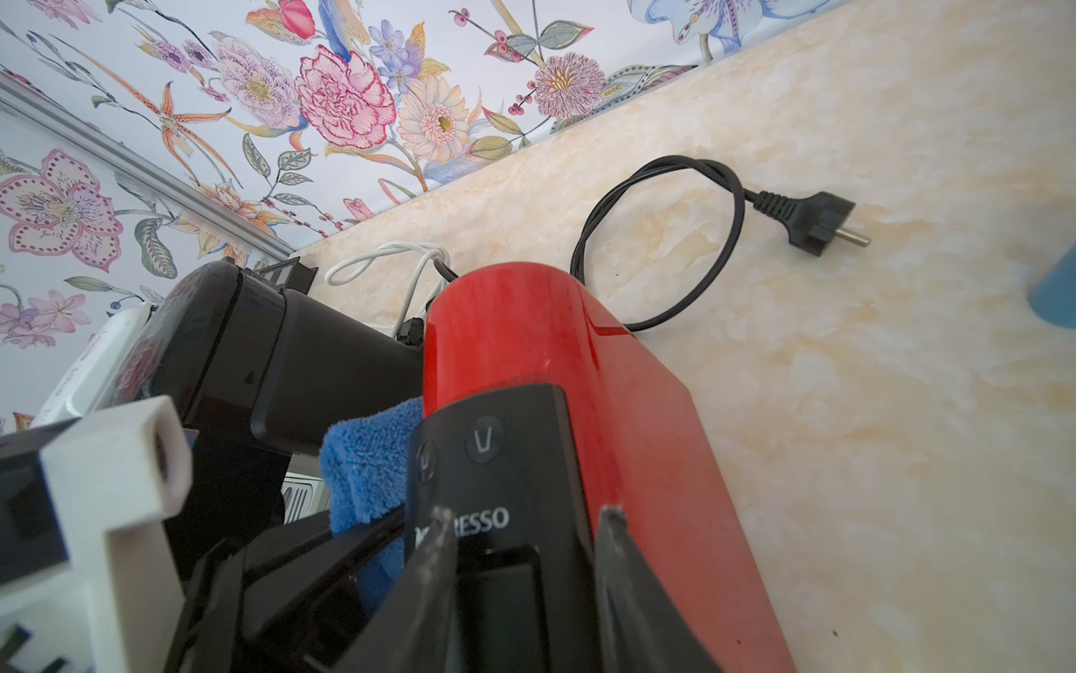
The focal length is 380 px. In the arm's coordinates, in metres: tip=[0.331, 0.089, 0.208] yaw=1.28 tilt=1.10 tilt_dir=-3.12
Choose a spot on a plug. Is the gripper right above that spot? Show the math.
Plug: pixel (821, 222)
Where the gripper would land: (528, 537)
Error right in the picture ≈ 0.128 m
Error up in the picture ≈ 0.175 m
Picture right, in the arm's axes = (cos(yaw), sin(yaw)) = (cos(1.28), sin(1.28)) = (0.287, 0.958)
Picture up, in the arm's axes = (-sin(yaw), cos(yaw)) = (-0.958, 0.287)
Move = error right * picture right + error up * picture up = 0.128 * (0.287, 0.958) + 0.175 * (-0.958, 0.287) = (-0.131, 0.173) m
New position = tip + move = (0.331, 0.089) + (-0.131, 0.173) = (0.200, 0.262) m
Distance to move = sqrt((-0.131)^2 + 0.173^2) = 0.217 m
Lined up (within 0.02 m)? 0.217 >= 0.02, so no
